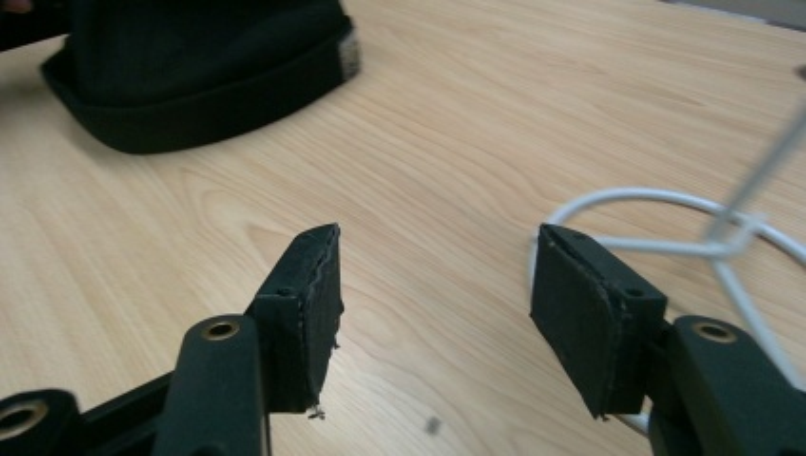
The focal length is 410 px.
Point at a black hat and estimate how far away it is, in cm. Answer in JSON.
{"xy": [175, 73], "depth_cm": 25.2}
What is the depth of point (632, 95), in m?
0.297
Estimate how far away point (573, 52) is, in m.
0.347
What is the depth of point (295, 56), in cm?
27.9
